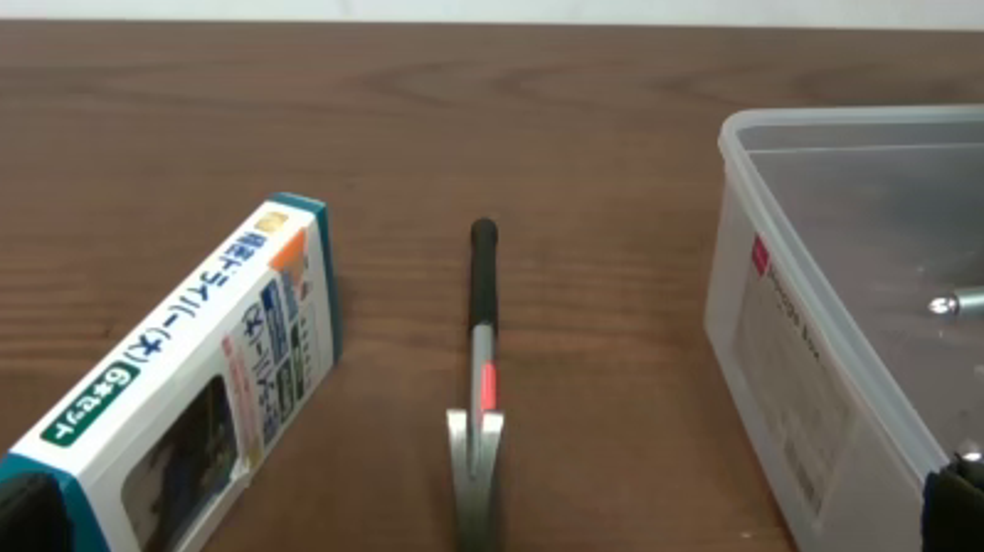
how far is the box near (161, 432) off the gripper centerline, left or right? Left by 9.9 cm.
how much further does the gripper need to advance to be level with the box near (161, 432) 10.0 cm.
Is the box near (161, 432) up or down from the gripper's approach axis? Down.
